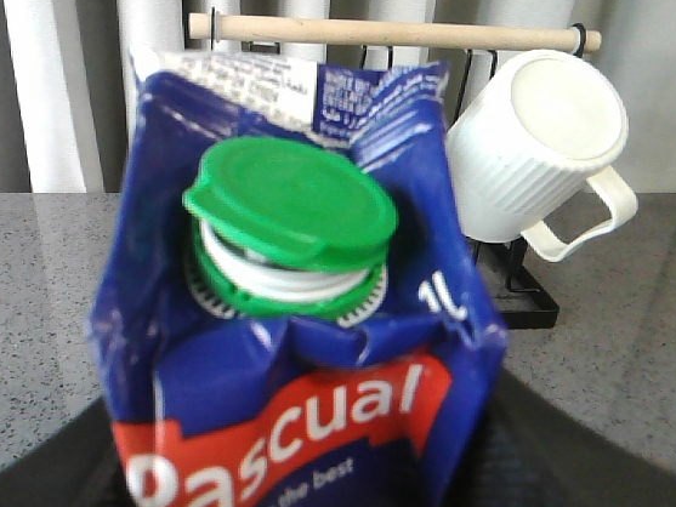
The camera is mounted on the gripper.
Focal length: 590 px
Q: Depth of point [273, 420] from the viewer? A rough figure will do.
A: about 7 cm
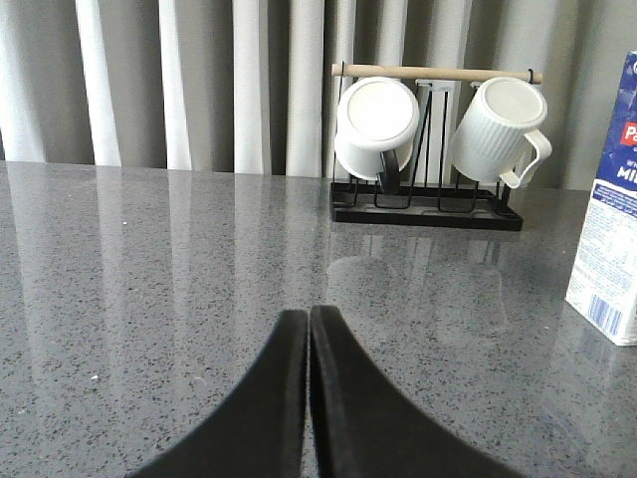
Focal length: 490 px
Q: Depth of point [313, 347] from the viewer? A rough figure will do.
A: about 10 cm
